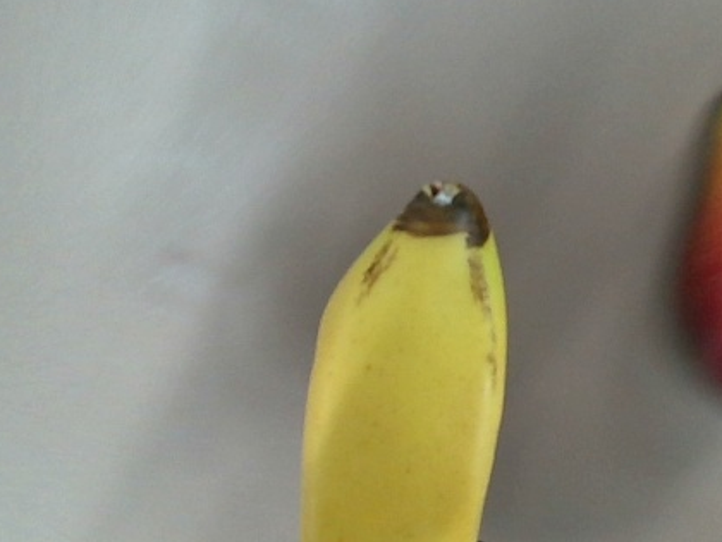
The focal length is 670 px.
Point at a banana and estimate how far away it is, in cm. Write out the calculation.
Location: (406, 381)
Opposite edges: (303, 445), (489, 473)
Size in the image = sqrt((489 - 303)^2 + (473 - 445)^2) = 188 px
True size: about 3.6 cm
Distance = focal length * true size / size in the image = 670 * 3.6 / 188 = 12.8 cm
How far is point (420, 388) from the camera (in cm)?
12.1
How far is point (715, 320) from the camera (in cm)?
21.5
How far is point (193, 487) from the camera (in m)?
0.25
